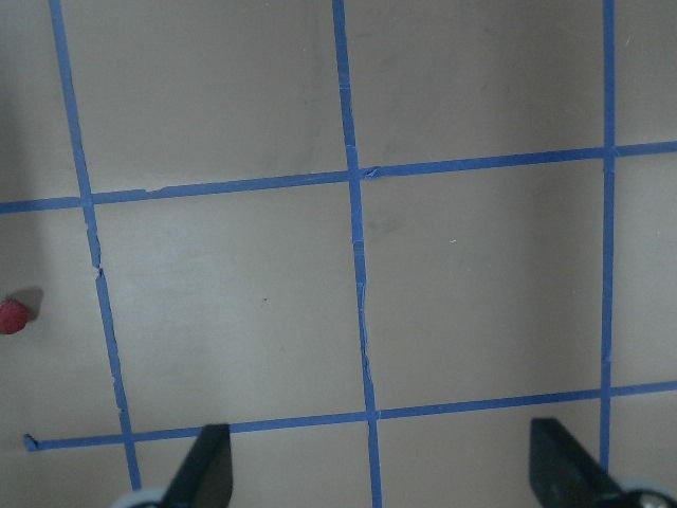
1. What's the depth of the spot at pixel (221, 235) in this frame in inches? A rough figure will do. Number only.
18
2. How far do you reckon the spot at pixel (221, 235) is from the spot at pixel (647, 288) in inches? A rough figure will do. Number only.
16
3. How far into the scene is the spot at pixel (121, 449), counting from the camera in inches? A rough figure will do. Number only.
19
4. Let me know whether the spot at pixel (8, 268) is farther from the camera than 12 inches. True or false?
True
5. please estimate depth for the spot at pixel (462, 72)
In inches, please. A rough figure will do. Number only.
17
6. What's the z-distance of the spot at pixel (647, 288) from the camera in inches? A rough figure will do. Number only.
19
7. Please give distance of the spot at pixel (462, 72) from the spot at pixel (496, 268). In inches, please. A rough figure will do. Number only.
7
